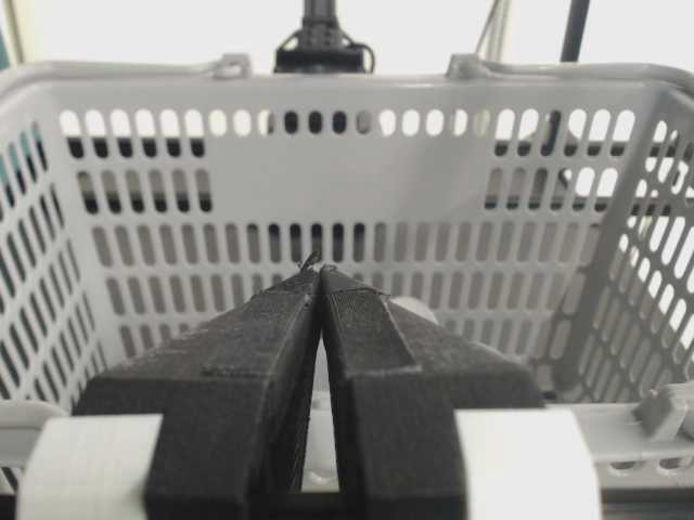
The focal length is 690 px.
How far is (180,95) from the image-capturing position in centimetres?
37.9

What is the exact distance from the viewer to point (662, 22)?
995mm

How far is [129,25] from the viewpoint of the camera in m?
0.948

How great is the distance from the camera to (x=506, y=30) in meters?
0.935

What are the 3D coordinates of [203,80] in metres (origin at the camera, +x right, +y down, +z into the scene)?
(-0.071, -0.094, 0.372)

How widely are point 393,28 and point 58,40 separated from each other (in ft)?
1.532

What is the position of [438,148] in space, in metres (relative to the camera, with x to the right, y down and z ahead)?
(0.063, -0.064, 0.416)

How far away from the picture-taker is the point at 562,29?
3.081ft

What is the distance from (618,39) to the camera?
100.8 centimetres

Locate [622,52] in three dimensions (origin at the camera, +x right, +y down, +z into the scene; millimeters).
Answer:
(428, -302, 1019)

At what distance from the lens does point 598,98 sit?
392 mm

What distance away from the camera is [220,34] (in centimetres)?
95.0

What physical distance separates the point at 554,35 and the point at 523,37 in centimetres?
4.4

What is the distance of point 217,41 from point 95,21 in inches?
6.63

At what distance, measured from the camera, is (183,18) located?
0.940m
